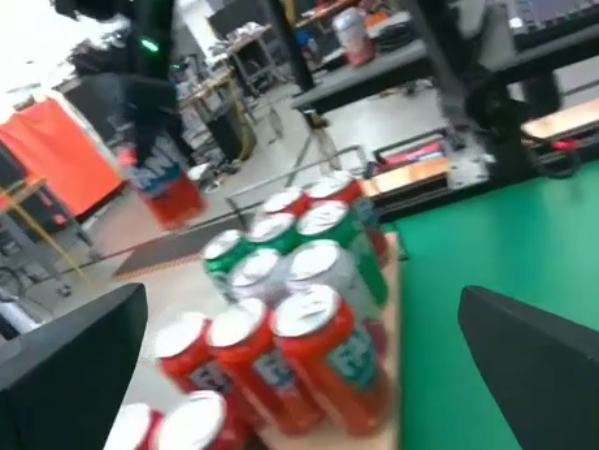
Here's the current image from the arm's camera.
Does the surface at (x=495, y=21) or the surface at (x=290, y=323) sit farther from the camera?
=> surface at (x=495, y=21)
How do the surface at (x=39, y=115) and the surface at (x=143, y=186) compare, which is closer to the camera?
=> surface at (x=143, y=186)
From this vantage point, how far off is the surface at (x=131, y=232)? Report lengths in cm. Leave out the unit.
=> 426.8
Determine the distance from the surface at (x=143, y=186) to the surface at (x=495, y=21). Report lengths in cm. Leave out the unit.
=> 94.2
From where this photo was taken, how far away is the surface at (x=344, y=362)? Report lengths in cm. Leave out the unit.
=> 31.9
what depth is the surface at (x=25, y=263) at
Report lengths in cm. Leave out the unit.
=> 390.2
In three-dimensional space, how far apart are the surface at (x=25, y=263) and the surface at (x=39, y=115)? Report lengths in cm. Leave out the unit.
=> 197.9
